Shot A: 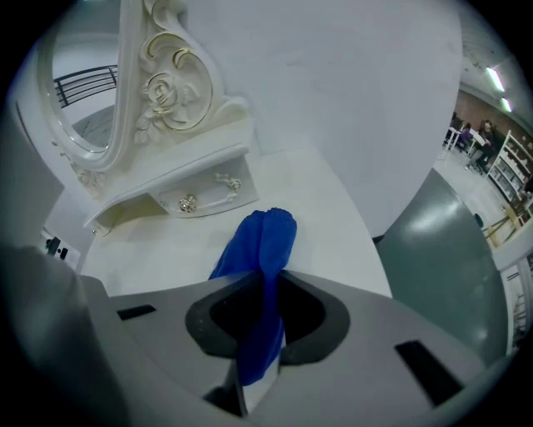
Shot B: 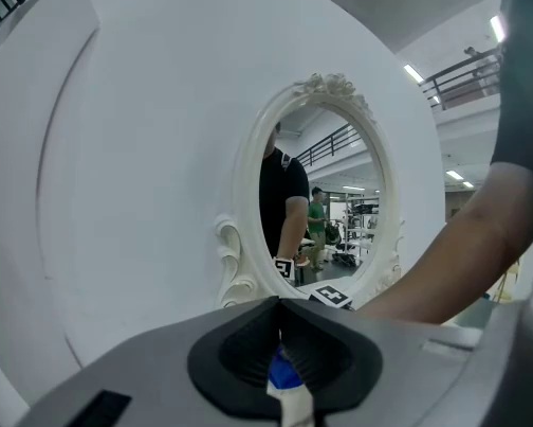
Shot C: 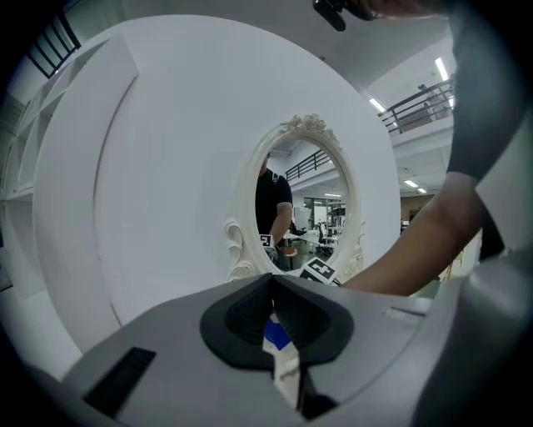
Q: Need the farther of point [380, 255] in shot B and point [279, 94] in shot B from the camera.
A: Point [380, 255] in shot B is further away.
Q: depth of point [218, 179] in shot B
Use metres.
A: It's roughly 0.334m from the lens.
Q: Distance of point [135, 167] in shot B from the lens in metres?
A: Roughly 0.295m from the viewpoint.
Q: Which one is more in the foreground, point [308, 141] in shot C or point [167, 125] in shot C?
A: Point [167, 125] in shot C, by the look of it.
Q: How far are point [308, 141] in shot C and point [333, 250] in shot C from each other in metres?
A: ~0.506m
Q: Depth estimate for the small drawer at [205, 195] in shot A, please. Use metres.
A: Maybe 0.156m.
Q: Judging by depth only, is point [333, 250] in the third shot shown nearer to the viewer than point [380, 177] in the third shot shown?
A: yes
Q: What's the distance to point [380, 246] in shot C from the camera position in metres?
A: Around 0.634m.
